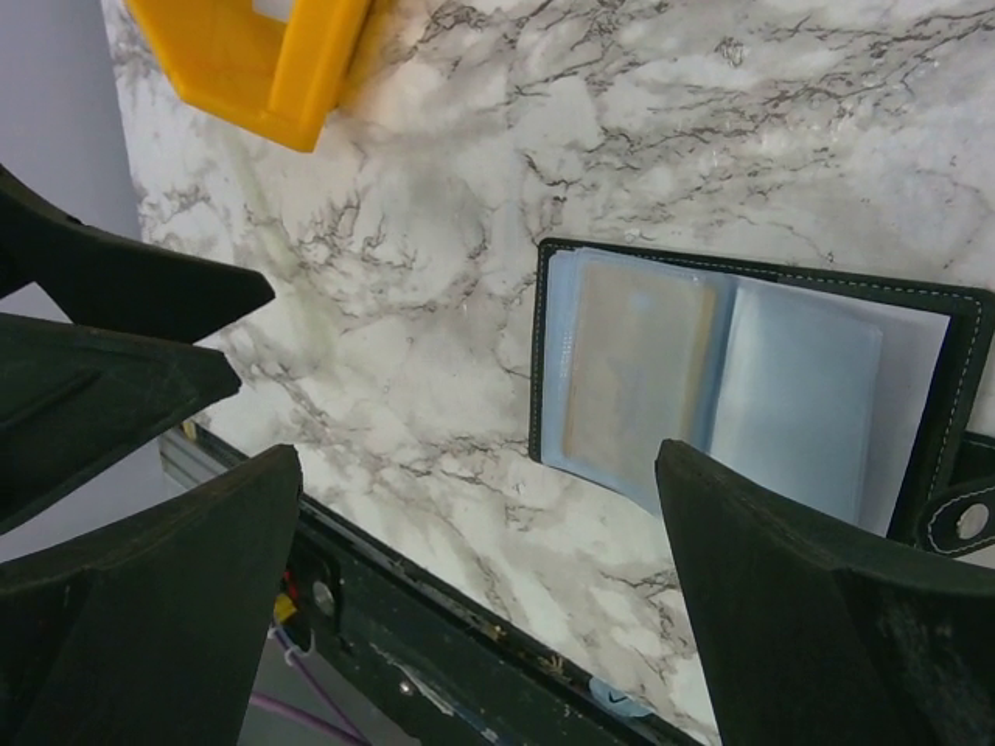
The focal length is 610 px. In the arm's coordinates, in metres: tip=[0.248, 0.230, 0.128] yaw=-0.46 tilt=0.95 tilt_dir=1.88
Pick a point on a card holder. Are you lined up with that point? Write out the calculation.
Card holder: pixel (969, 306)
Spot straight below the gripper: (684, 379)
Gap right in the image: about 0.079 m
Gap up in the image: about 0.032 m
Image right, in the arm's axes = (cos(yaw), sin(yaw)) = (cos(-0.46), sin(-0.46)) = (0.896, -0.444)
Image up, in the arm's axes = (-sin(yaw), cos(yaw)) = (0.444, 0.896)
Move = gap right * image right + gap up * image up = 0.079 * (0.896, -0.444) + 0.032 * (0.444, 0.896) = (0.085, -0.006) m
New position = tip + move = (0.248, 0.230) + (0.085, -0.006) = (0.333, 0.224) m
Distance to move = sqrt(0.085^2 + (-0.006)^2) = 0.085 m
Lined up (within 0.02 m)? 0.085 >= 0.02, so no
